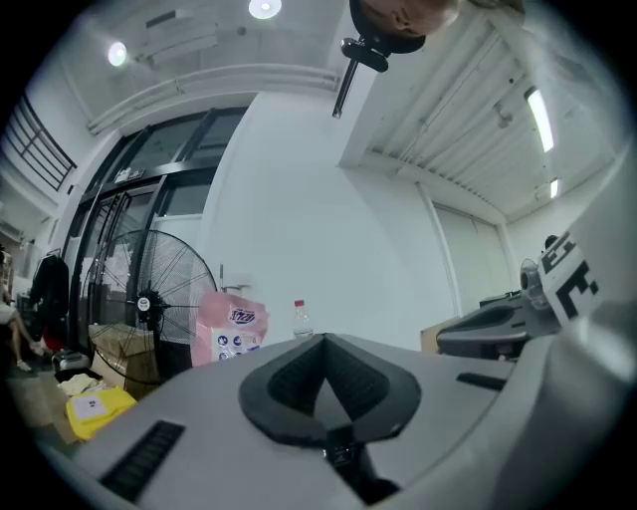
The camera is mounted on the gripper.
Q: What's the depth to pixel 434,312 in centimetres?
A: Somewhere near 118.3 cm.
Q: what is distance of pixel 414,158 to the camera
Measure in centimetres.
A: About 156.1 cm.
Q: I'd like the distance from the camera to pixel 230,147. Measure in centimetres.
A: Approximately 116.7 cm.
